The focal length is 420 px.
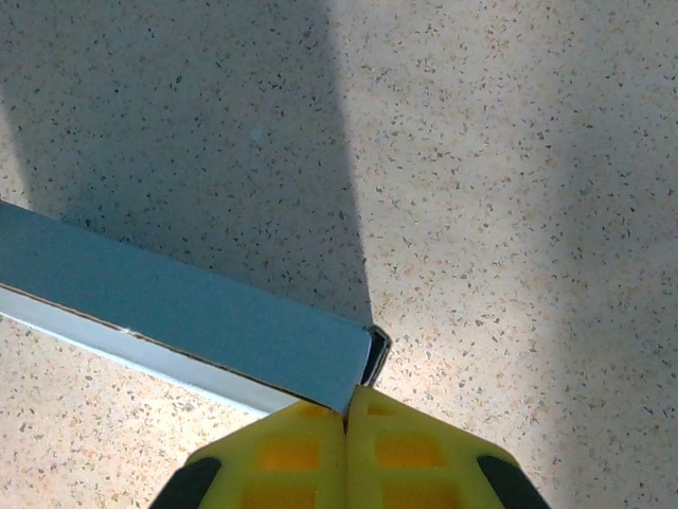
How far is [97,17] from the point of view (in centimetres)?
27.0

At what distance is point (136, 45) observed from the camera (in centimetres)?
26.5

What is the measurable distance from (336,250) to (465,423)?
0.12m

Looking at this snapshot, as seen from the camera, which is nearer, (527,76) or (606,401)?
(606,401)

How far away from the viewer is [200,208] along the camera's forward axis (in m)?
0.25

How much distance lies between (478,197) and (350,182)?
7.4 centimetres

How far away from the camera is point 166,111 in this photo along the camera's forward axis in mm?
258

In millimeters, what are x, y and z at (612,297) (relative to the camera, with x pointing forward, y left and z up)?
(224, -149, -21)

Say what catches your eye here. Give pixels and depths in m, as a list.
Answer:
- box (192,308): 0.115 m

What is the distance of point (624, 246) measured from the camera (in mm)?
227

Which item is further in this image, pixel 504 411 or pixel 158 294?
pixel 504 411

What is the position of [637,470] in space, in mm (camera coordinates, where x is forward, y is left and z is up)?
(213, -154, -110)

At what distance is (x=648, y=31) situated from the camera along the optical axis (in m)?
0.24

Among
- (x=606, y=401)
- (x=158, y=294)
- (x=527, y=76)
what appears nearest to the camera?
(x=158, y=294)

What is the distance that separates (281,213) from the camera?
0.24m

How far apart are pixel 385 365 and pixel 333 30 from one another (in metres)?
0.20

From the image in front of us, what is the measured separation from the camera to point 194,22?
264 millimetres

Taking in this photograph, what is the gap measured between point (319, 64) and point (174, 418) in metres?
0.23
